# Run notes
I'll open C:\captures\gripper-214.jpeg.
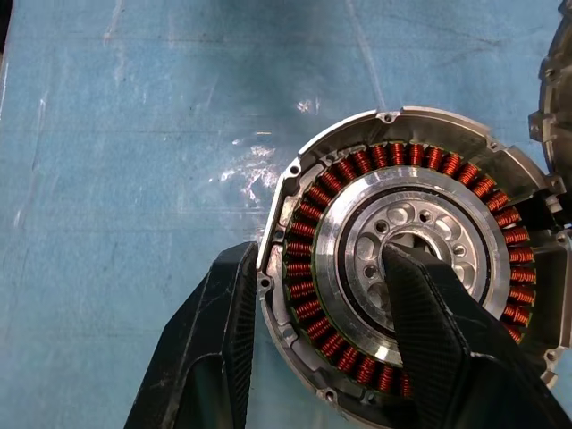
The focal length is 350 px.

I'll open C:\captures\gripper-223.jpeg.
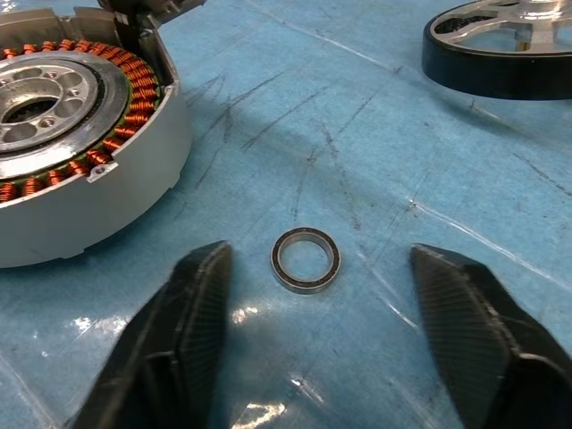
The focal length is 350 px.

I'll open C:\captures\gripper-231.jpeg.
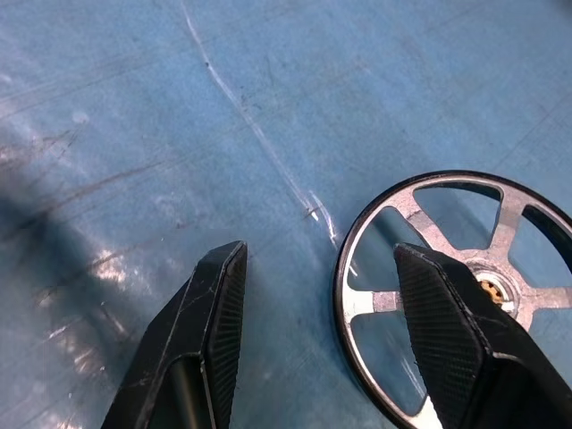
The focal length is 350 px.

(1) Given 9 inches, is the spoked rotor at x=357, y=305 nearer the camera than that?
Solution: yes
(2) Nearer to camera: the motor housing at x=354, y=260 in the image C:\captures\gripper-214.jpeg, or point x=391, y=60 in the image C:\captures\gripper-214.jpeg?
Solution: the motor housing at x=354, y=260 in the image C:\captures\gripper-214.jpeg
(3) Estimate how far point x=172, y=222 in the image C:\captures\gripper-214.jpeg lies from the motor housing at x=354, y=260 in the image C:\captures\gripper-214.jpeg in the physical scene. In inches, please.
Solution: 2.6 inches
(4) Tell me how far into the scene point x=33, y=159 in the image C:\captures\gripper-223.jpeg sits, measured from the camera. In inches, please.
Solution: 3.7 inches
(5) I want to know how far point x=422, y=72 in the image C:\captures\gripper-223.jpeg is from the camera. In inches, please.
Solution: 6.3 inches
